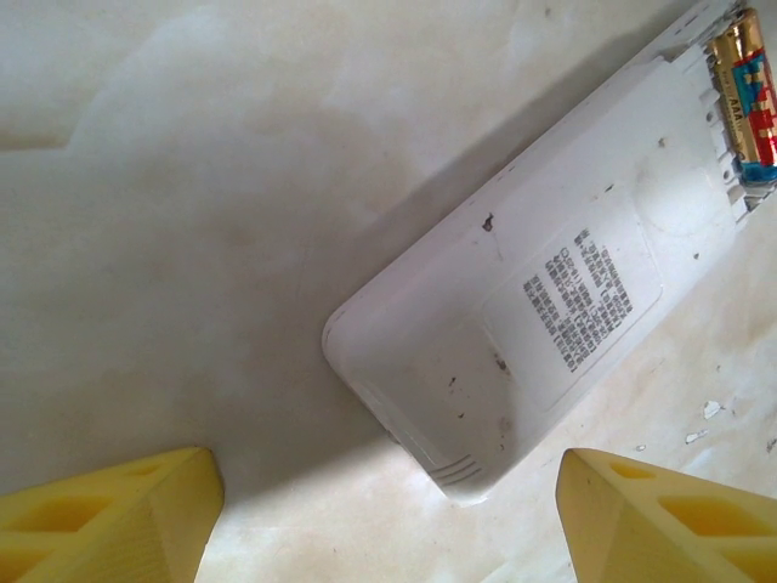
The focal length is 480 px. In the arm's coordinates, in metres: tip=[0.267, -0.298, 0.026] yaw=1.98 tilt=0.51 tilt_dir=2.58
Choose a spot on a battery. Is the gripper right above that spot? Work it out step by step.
Battery: at (741, 67)
Where the gripper would land: (360, 441)
Gap right in the image ≈ 0.083 m
Gap up in the image ≈ 0.082 m
Image right, in the arm's axes = (cos(yaw), sin(yaw)) = (cos(1.98), sin(1.98)) = (-0.398, 0.917)
Image up, in the arm's axes = (-sin(yaw), cos(yaw)) = (-0.917, -0.398)
Move = gap right × image right + gap up × image up = 0.083 × (-0.398, 0.917) + 0.082 × (-0.917, -0.398) = (-0.108, 0.043) m
Target = tip + move = (0.267, -0.298) + (-0.108, 0.043) = (0.159, -0.255) m
Distance to move = √((-0.108)² + 0.043²) = 0.116 m
Lined up (within 0.02 m)? 0.116 ≥ 0.02, so no
